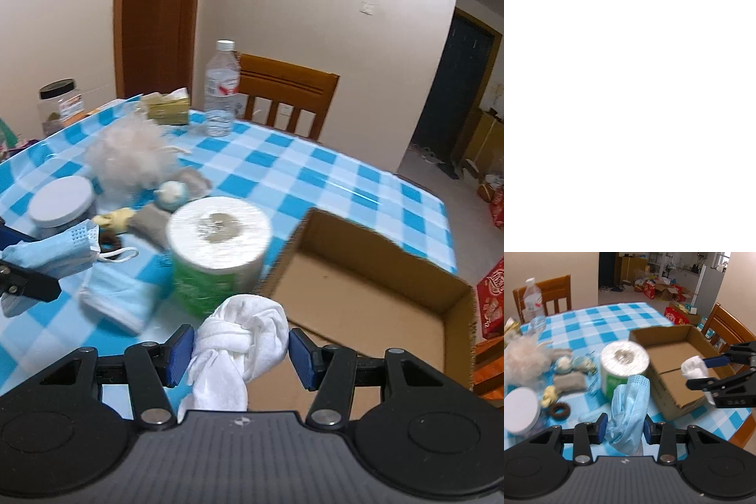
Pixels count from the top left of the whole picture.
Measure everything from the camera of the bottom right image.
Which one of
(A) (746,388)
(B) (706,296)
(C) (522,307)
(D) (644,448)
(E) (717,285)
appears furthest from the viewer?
(B) (706,296)

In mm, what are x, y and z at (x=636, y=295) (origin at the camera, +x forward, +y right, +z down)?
(2911, 168, -1866)

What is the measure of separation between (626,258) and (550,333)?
358.2 cm

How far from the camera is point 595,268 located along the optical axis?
5.179 feet

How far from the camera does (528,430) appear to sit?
8.00 inches

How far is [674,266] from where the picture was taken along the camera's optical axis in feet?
10.662

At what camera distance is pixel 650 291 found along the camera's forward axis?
2781mm

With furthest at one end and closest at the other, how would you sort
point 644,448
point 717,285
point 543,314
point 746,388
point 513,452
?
1. point 717,285
2. point 543,314
3. point 644,448
4. point 746,388
5. point 513,452

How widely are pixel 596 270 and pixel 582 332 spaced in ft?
5.892

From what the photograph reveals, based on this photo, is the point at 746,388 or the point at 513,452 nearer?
the point at 513,452

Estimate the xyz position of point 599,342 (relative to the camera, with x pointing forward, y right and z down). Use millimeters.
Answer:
(463, -99, -116)

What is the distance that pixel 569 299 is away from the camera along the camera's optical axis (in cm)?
79.8

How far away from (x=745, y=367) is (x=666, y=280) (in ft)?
11.566

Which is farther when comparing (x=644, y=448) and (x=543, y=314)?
(x=543, y=314)

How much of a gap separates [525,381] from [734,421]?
56.8 centimetres

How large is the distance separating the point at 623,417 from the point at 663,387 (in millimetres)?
181

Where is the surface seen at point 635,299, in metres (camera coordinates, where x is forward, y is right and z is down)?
(2.722, 0.114, -1.646)

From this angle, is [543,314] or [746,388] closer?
[746,388]

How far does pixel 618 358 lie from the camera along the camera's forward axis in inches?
11.12

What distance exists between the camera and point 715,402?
14.3 cm

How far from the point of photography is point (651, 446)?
0.276 metres

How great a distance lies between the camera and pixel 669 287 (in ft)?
9.003

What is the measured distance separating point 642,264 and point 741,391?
13.652ft
